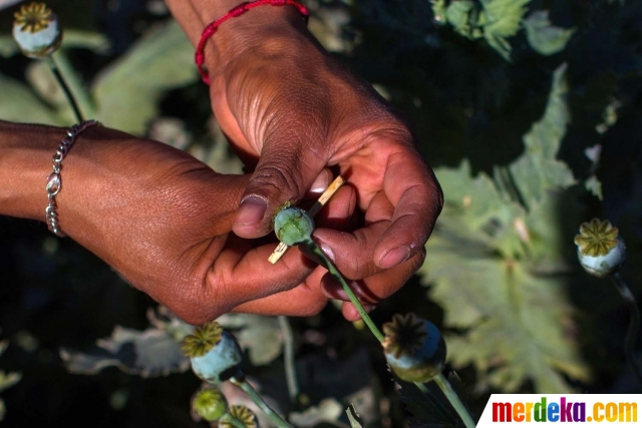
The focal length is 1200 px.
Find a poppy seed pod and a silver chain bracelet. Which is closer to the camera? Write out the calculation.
Poppy seed pod: at (413, 348), depth ≈ 54.0 cm
Silver chain bracelet: at (56, 173), depth ≈ 72.8 cm
Compare the depths: 54.0 < 72.8
Closer: poppy seed pod
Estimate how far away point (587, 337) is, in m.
0.934
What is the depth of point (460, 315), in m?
0.959
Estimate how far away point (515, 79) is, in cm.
87.0
